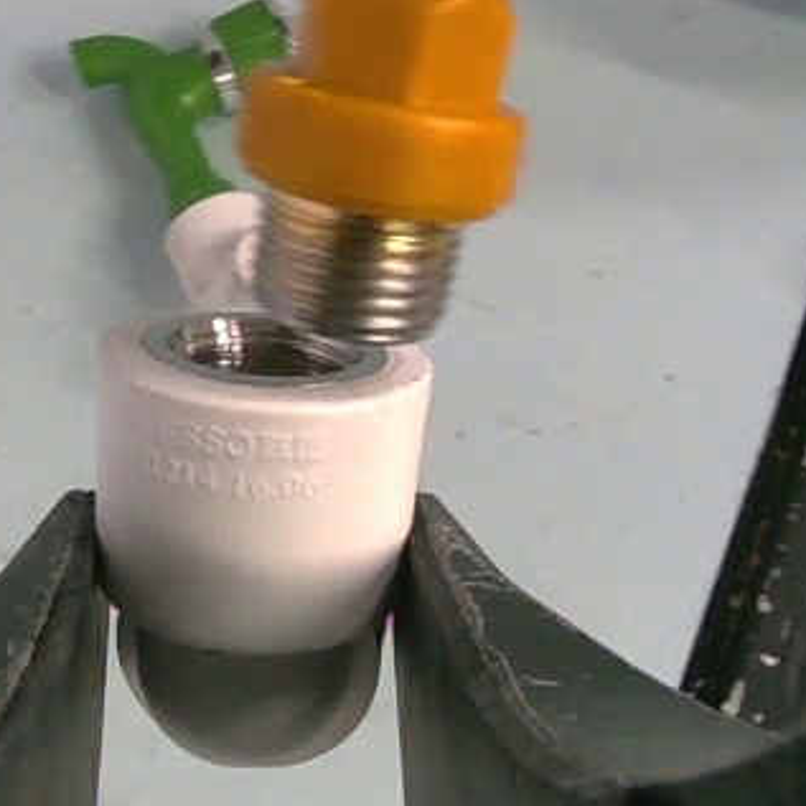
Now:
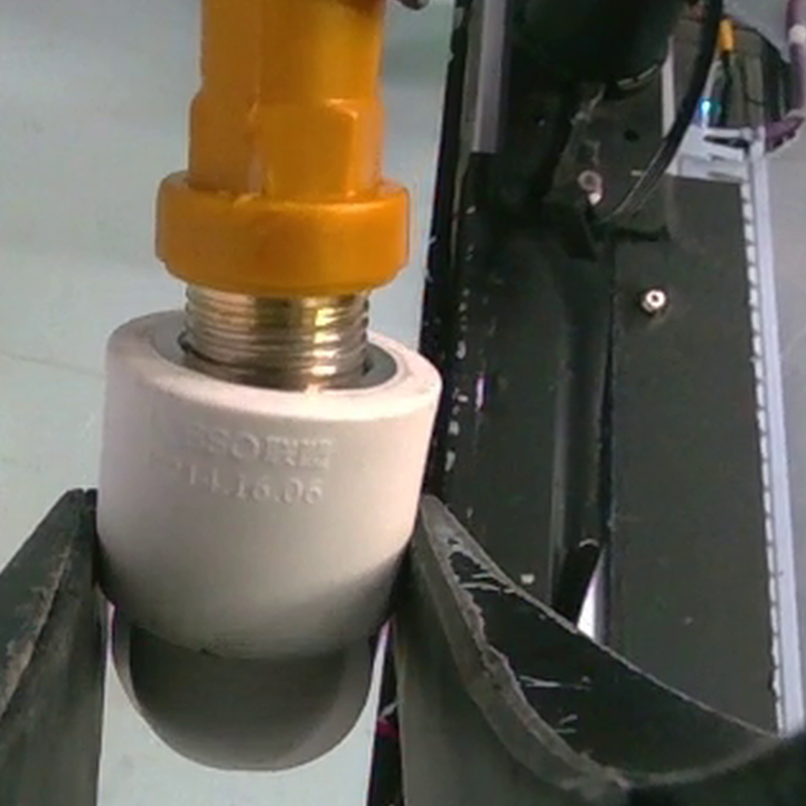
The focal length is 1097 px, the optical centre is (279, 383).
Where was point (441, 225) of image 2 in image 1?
out of view
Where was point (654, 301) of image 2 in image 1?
out of view
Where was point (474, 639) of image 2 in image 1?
on the gripper
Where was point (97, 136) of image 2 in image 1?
hidden
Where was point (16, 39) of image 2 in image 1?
out of view
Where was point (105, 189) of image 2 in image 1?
hidden
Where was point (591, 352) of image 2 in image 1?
out of view
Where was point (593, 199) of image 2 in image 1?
out of view
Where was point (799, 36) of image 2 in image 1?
out of view
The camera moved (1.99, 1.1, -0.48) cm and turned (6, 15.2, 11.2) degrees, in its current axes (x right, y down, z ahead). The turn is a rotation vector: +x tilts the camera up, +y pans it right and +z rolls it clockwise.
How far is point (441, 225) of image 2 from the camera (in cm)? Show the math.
Same point in image 1: out of view, so can't triangulate
Estimated depth ~ 45.2 cm
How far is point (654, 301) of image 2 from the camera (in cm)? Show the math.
Same point in image 1: out of view, so can't triangulate
Estimated depth ~ 43.4 cm
